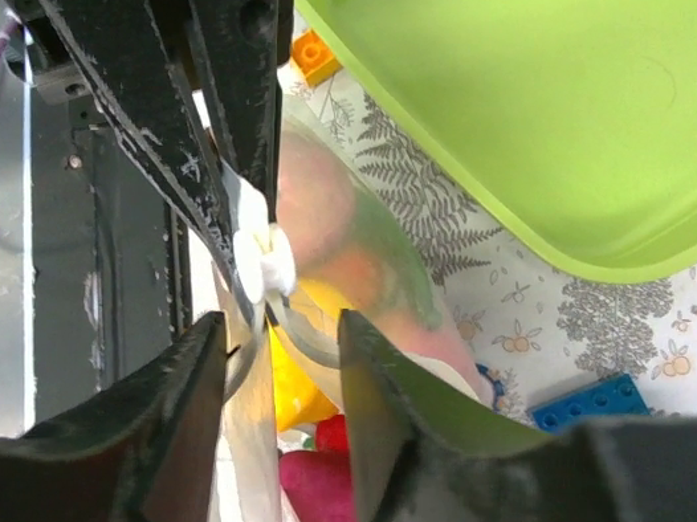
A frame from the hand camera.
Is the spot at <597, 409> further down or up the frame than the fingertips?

The spot at <597, 409> is further down in the frame.

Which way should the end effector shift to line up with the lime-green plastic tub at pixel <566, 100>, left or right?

From what I can see, right.

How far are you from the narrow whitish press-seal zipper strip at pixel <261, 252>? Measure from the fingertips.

Something like 2.0 cm.

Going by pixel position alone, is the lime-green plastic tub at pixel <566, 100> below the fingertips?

No.

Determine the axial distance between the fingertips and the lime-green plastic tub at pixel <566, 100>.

About 25.9 cm, forward only.

